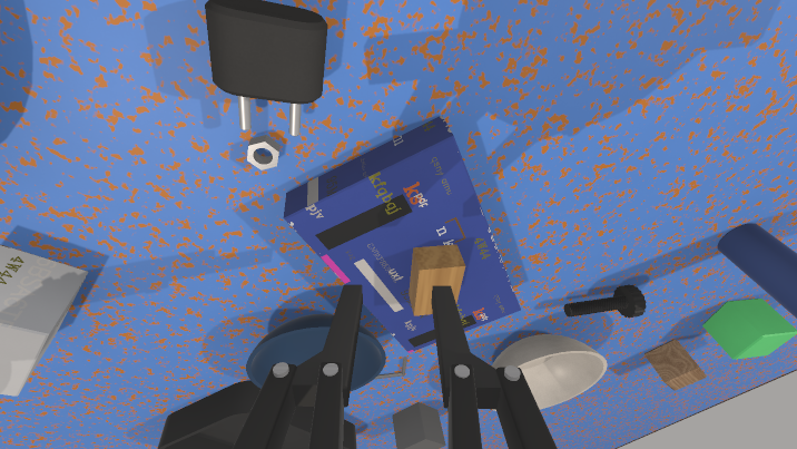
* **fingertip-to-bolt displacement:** Right: 0.167 metres, down: 0.078 metres, forward: 0.096 metres.
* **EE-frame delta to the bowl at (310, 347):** Left: 0.064 metres, down: 0.105 metres, forward: 0.074 metres.
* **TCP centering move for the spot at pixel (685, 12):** Right: 0.122 metres, up: 0.106 metres.
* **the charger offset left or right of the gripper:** Left: 0.043 metres.
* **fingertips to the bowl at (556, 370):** 0.261 metres.
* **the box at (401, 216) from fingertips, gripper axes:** Right: 0.002 metres, up: 0.020 metres, forward: 0.035 metres.
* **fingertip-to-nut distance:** 0.086 metres.
